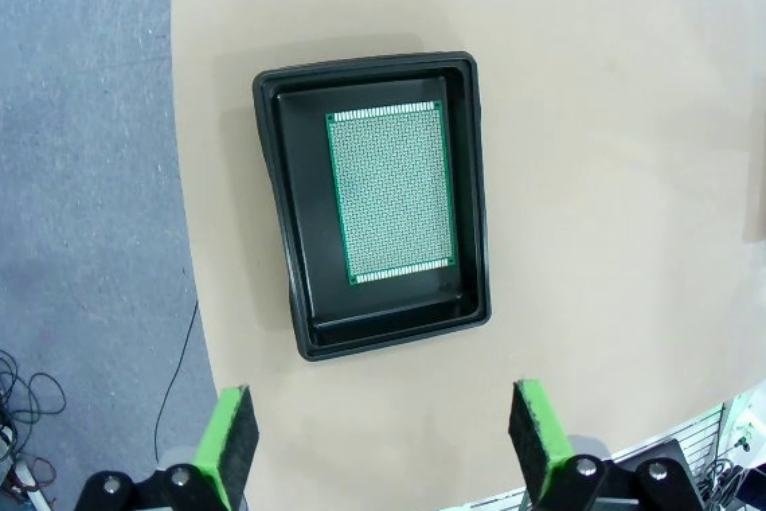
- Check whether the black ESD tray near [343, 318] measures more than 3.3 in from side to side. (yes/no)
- yes
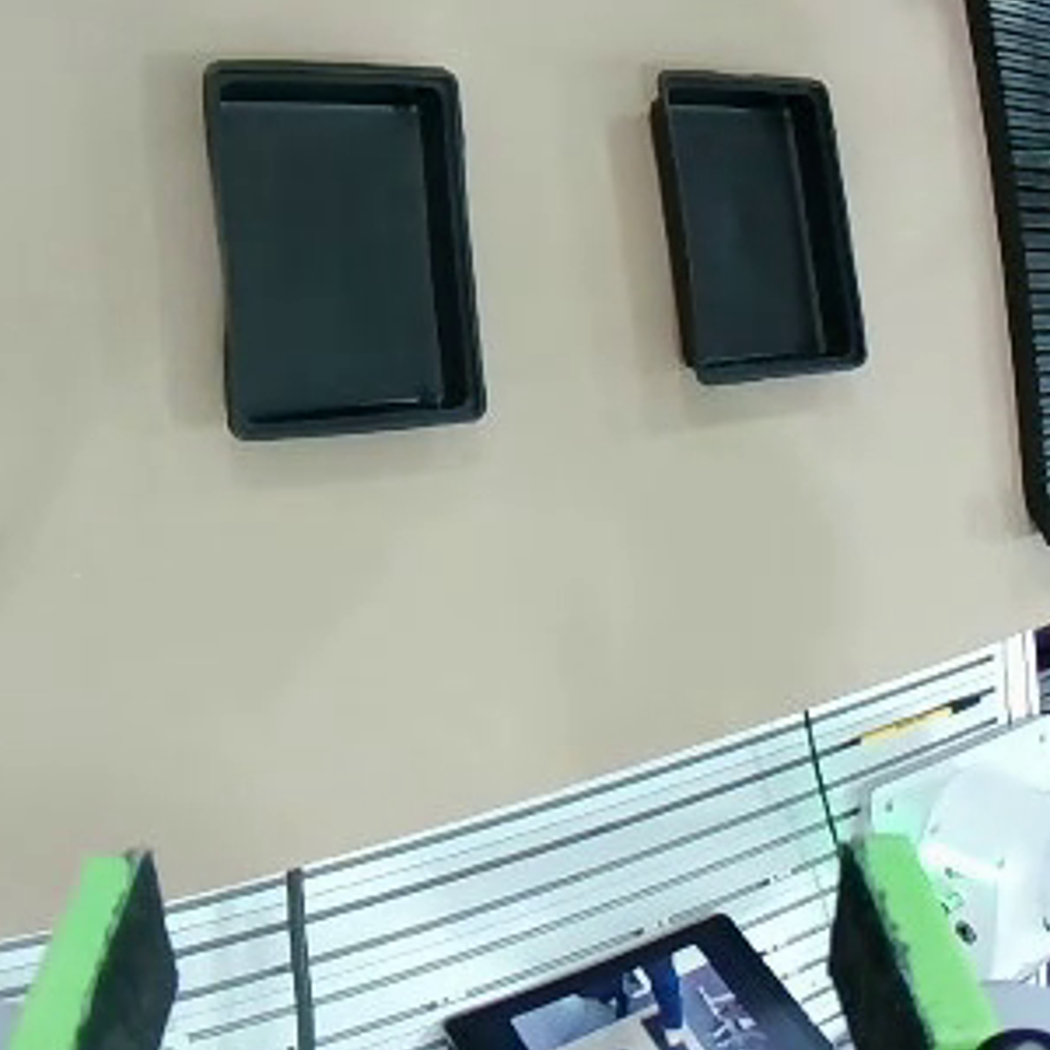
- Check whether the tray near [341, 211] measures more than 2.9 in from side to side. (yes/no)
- yes
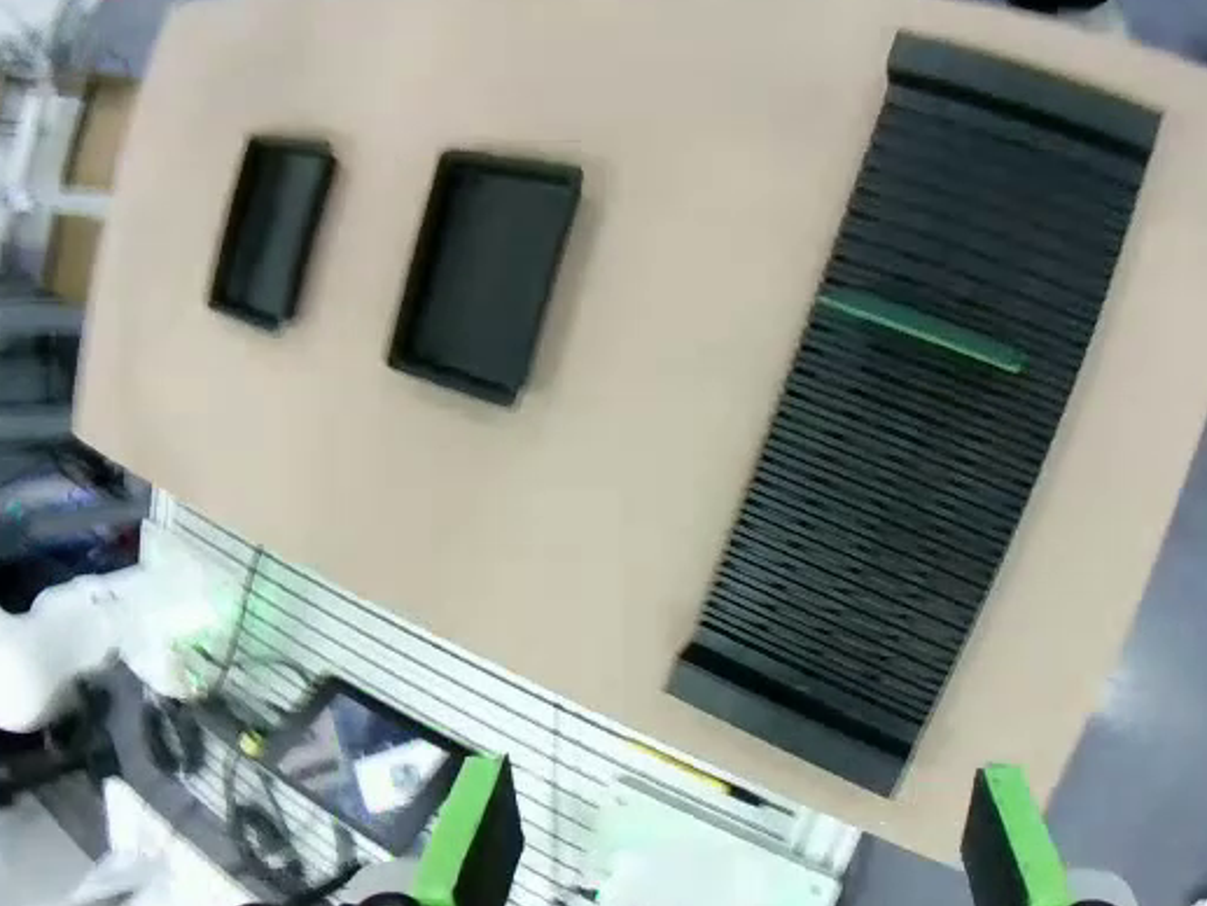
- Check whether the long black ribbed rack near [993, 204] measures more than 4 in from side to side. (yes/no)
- yes
